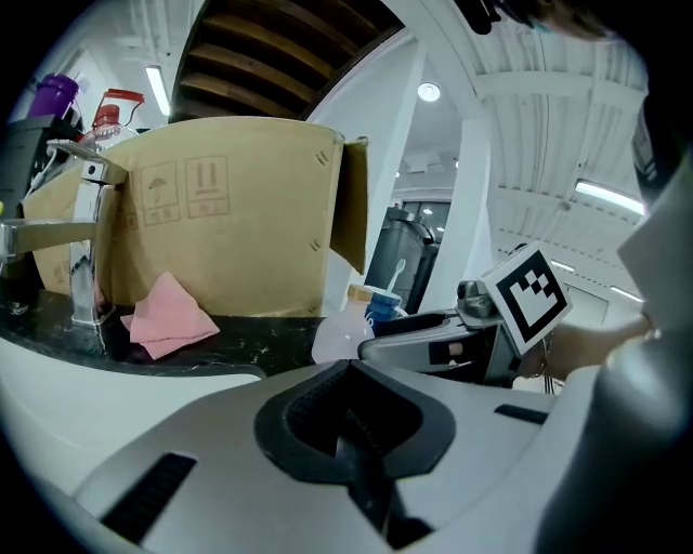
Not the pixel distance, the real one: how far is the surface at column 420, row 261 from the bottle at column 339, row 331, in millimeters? 1425 millimeters
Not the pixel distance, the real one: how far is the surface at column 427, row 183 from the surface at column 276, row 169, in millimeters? 5419 millimeters
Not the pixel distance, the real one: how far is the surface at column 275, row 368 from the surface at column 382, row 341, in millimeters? 119 millimeters
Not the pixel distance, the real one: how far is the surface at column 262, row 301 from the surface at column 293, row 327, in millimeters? 66 millimeters
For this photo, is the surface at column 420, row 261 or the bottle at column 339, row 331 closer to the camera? the bottle at column 339, row 331
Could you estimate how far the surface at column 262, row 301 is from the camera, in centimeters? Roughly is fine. 24 centimeters
